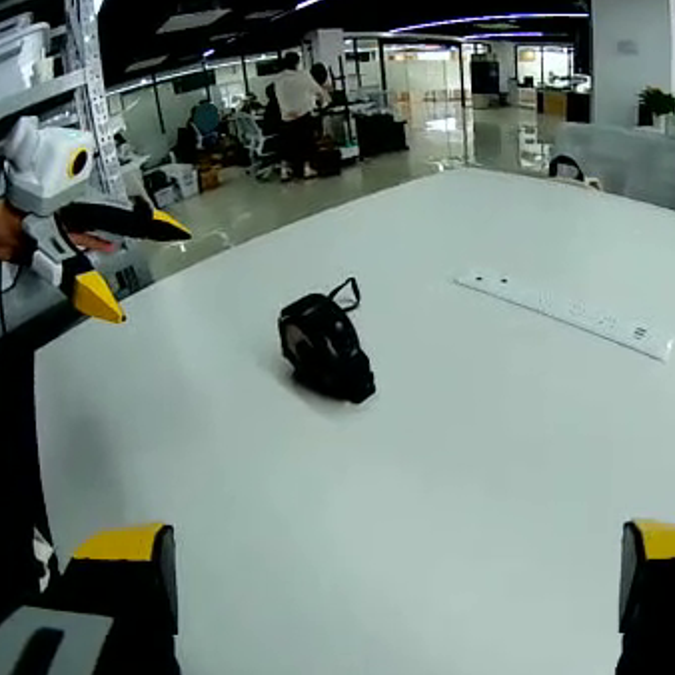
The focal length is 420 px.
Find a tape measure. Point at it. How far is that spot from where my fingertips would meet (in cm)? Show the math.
Where the fingertips would meet: at (413, 522), depth ≈ 12.5 cm
Tape measure: at (324, 344), depth ≈ 36.7 cm
Ahead = object depth - fingertip depth = 36.7 - 12.5 = 24.2 cm
Right of the fingertips ≈ -7.1 cm
Down from the fingertips ≈ -4.8 cm
Total distance = √(ahead² + right² + down²) = √(24.2² + (-7.1)² + (-4.8)²) = 25.7 cm
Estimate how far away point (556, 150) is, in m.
1.04
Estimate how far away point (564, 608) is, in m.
0.21
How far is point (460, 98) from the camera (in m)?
5.41
